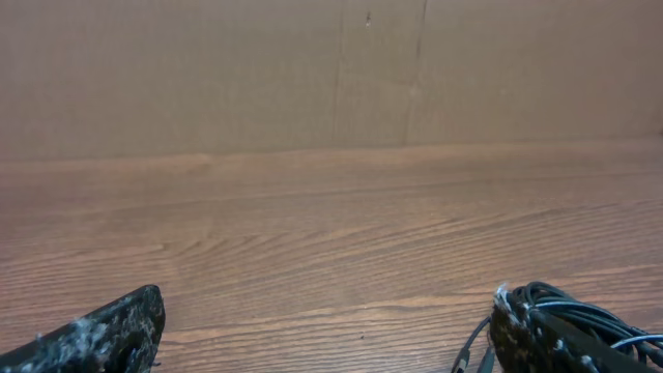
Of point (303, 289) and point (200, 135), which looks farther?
point (200, 135)

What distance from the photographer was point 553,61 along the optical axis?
2.171 feet

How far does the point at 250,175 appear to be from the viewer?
52.8 centimetres

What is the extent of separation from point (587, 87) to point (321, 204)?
0.654 metres

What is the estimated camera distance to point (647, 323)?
0.311m

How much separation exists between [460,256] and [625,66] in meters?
0.662

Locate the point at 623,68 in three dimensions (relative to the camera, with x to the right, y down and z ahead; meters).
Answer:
(0.616, -0.250, 0.706)

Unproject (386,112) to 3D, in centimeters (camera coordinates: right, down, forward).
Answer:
(10.2, -14.1, 63.4)

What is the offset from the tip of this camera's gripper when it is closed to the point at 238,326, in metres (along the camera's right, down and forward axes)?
(-0.079, 0.086, 0.192)

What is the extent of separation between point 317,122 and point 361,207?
0.221 meters

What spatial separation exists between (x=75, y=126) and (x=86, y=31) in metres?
0.149

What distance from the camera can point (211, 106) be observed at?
56.0 cm

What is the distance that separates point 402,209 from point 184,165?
35.6cm

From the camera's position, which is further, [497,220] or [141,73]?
[141,73]

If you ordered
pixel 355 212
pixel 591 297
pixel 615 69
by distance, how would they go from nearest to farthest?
pixel 591 297 < pixel 355 212 < pixel 615 69

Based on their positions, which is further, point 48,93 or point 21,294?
point 48,93

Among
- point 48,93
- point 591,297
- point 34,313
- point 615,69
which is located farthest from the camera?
point 615,69

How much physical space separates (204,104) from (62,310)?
0.361 metres

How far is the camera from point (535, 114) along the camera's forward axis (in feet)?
2.333

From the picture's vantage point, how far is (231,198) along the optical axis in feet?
1.531

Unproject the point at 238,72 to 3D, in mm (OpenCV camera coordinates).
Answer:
(-152, -187, 544)

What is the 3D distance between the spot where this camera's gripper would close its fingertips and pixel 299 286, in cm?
24.6

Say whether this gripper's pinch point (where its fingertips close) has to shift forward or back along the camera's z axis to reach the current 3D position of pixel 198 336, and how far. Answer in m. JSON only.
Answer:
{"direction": "forward", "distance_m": 0.182}

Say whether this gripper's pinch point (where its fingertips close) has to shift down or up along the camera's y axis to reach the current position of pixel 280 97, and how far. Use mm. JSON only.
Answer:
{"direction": "up", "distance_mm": 187}

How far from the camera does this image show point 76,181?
487 millimetres

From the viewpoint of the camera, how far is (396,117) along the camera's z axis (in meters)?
0.644

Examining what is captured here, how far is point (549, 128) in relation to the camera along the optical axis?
2.421 feet
